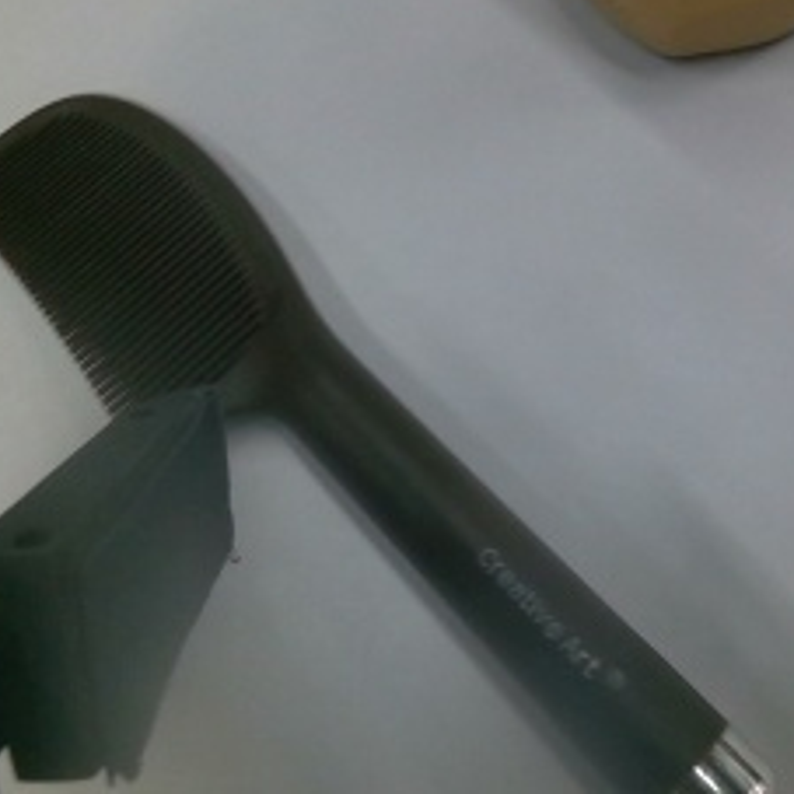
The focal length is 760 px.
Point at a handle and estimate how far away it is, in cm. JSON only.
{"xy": [638, 718], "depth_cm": 10.7}
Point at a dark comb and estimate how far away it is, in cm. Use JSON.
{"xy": [127, 232], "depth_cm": 17.4}
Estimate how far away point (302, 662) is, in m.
0.136
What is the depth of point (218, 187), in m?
0.175
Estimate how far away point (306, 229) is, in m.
0.176
